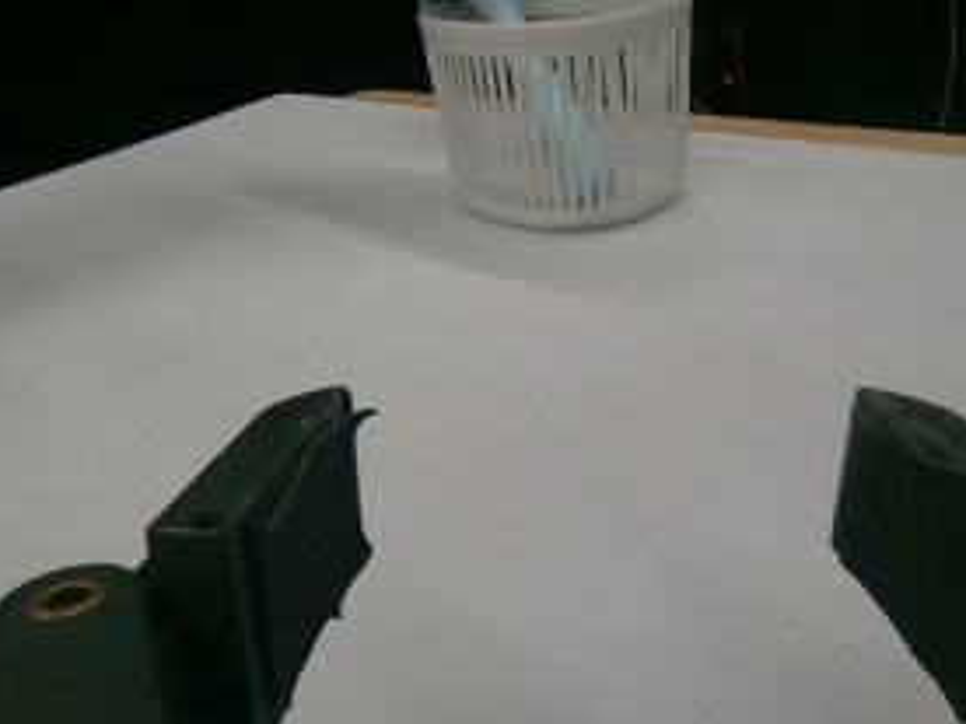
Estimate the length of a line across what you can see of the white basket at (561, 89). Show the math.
Physical size ≈ 11.7 cm
Opposite edges: (442, 113), (687, 113)
Size in the image = 687 - 442 = 245 px
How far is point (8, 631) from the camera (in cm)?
6.3
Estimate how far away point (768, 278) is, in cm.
30.9
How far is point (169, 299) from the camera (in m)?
0.357
